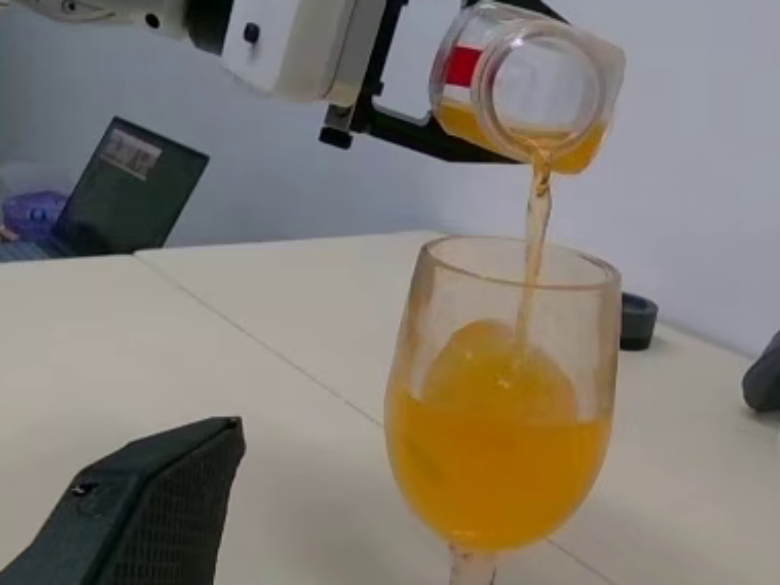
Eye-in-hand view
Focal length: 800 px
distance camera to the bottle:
23.3 centimeters.
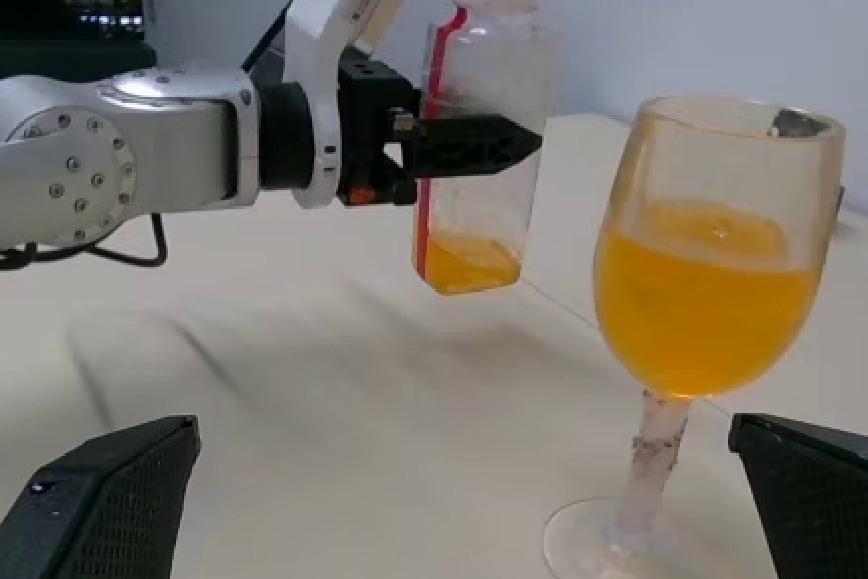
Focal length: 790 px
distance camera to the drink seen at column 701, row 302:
22.5 centimeters.
